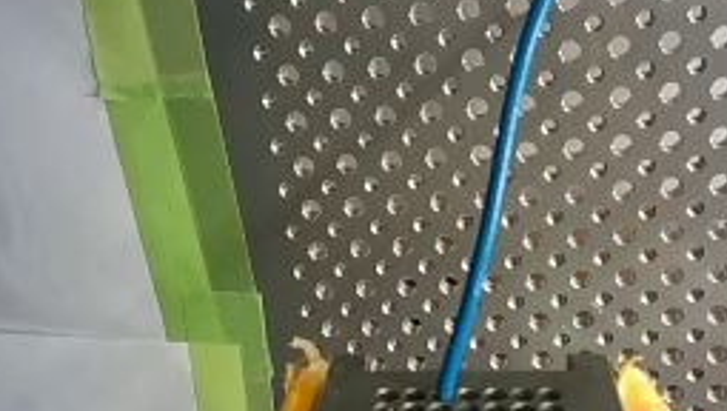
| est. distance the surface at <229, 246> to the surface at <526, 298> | 0.140 m |
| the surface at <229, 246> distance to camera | 0.410 m |
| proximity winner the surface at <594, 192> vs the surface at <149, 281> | The surface at <594, 192> |
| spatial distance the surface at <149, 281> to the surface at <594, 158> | 0.218 m |
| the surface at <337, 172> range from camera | 0.387 m |
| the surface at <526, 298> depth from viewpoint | 0.386 m |
